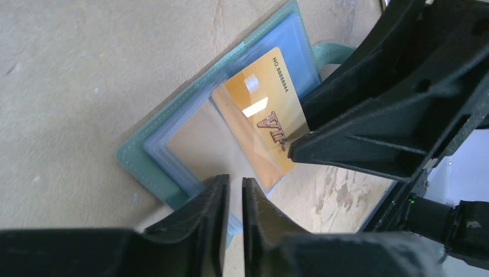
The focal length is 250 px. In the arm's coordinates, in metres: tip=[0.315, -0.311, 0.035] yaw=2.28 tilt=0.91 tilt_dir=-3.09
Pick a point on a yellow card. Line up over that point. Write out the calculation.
Yellow card: at (260, 89)
Going straight down, the gripper lands at: (214, 171)
Offset right in the picture: about 0.025 m
Offset up in the picture: about 0.054 m
Picture right, in the arm's axes = (cos(yaw), sin(yaw)) = (cos(2.28), sin(2.28)) = (-0.651, 0.759)
Picture up, in the arm's axes = (-sin(yaw), cos(yaw)) = (-0.759, -0.651)
Move = offset right * picture right + offset up * picture up = 0.025 * (-0.651, 0.759) + 0.054 * (-0.759, -0.651) = (-0.057, -0.016) m
Goal = tip + move = (0.315, -0.311) + (-0.057, -0.016) = (0.258, -0.327) m
Distance to move = sqrt((-0.057)^2 + (-0.016)^2) = 0.059 m
Lined up before the move (within 0.02 m)? 0.059 >= 0.02, so no
